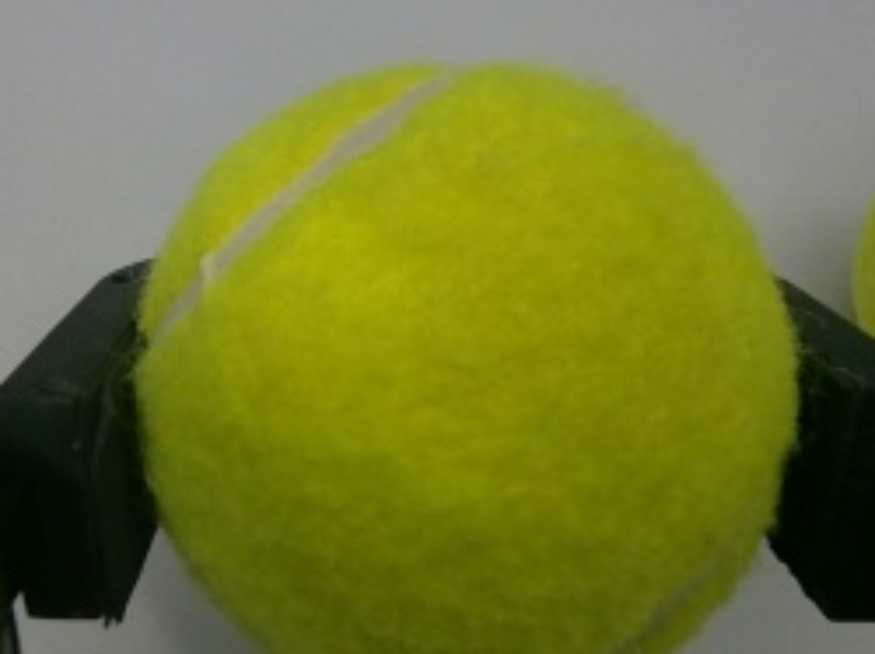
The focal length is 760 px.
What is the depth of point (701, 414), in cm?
6.3
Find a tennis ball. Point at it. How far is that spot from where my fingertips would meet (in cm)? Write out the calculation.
Where the fingertips would meet: pixel (433, 306), depth ≈ 11.2 cm
Tennis ball: pixel (463, 375), depth ≈ 6.0 cm
Forward = object depth - fingertip depth = 6.0 - 11.2 = -5.2 cm
Right of the fingertips ≈ -0.2 cm
Down from the fingertips ≈ 0.3 cm
Total distance = √(forward² + right² + down²) = √((-5.2)² + (-0.2)² + 0.3²) = 5.2 cm
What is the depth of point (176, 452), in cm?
6.9
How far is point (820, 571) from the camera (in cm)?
7.4
